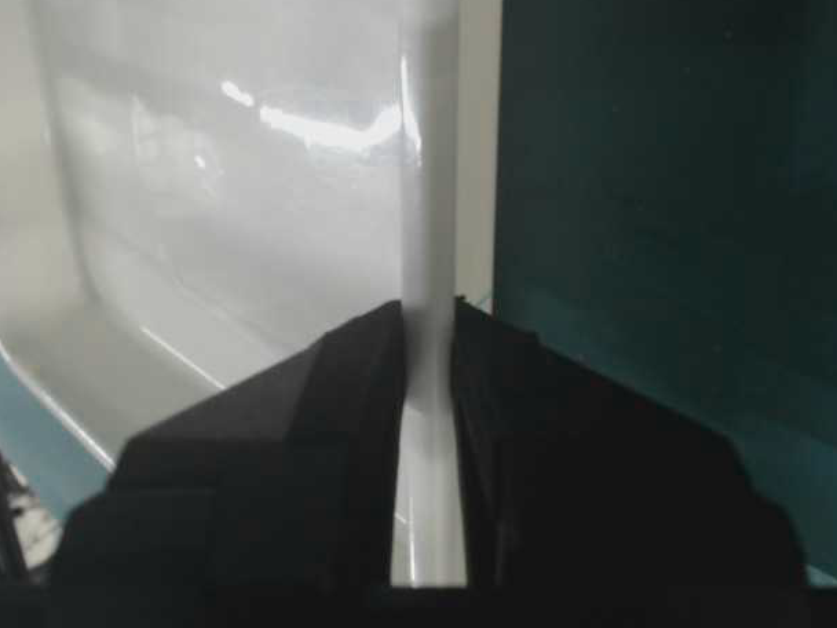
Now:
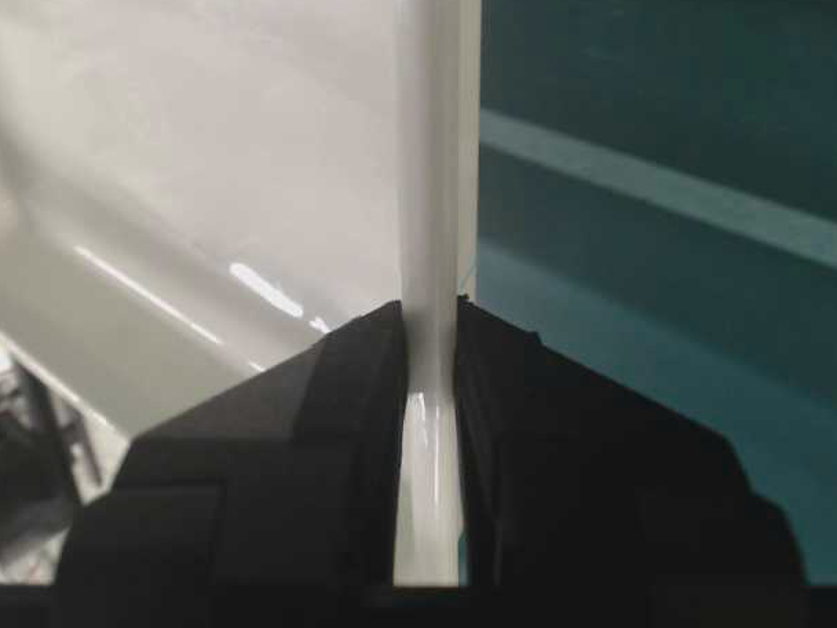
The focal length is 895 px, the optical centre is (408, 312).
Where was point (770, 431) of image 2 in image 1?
out of view
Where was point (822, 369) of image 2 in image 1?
out of view
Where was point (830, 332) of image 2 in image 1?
out of view
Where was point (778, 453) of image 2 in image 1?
out of view
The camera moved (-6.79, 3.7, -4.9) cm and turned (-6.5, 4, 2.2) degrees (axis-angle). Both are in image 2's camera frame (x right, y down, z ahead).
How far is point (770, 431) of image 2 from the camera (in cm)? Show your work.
Same point in image 1: out of view, so can't triangulate
Depth by eye ≈ 27.4 cm
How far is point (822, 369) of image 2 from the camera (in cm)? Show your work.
Same point in image 1: out of view, so can't triangulate
Depth by eye ≈ 25.2 cm
